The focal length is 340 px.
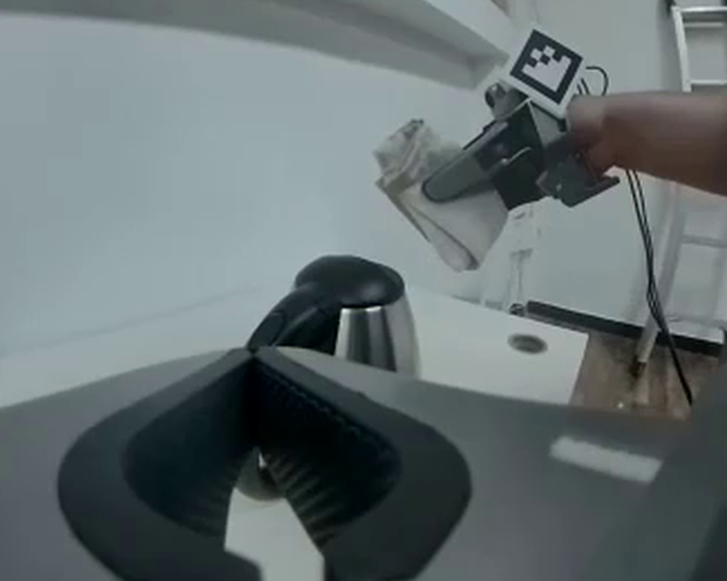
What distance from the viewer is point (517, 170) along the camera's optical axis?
1.022 ft

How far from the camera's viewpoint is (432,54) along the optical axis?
984 mm

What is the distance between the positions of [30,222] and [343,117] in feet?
2.310

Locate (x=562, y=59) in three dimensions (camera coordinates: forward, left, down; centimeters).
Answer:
(24.7, -18.8, -18.3)

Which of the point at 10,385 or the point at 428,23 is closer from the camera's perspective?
the point at 10,385

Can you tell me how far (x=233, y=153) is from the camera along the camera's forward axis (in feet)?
1.855

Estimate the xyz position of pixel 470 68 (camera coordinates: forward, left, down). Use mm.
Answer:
(1223, -496, -869)

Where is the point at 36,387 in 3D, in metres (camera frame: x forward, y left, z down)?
(0.343, 0.431, 0.173)

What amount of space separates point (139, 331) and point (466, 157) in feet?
1.872

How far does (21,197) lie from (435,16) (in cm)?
107.3

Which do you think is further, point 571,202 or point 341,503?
point 571,202

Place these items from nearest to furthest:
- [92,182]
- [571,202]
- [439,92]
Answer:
1. [571,202]
2. [92,182]
3. [439,92]

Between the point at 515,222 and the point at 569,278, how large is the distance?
461 mm

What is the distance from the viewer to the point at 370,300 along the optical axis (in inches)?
10.40

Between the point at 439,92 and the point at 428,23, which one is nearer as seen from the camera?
the point at 428,23

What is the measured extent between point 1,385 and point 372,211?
91.7cm

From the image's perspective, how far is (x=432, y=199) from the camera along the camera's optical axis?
33.0 cm

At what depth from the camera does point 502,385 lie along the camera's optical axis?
491 millimetres

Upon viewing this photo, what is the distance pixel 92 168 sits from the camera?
0.382m

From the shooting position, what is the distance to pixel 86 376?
1.292 ft

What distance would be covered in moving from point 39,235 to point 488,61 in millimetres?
1637

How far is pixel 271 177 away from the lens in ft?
2.153

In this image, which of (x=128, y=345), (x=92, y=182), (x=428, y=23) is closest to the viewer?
(x=92, y=182)
